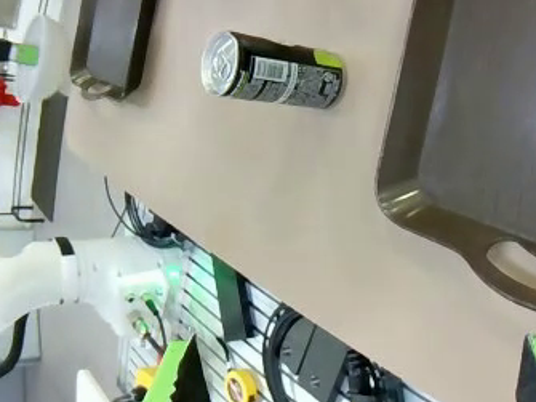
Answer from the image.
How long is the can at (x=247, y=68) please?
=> 0.121 meters
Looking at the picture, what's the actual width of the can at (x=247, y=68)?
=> 0.047 meters
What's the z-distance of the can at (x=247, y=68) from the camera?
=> 0.425 meters
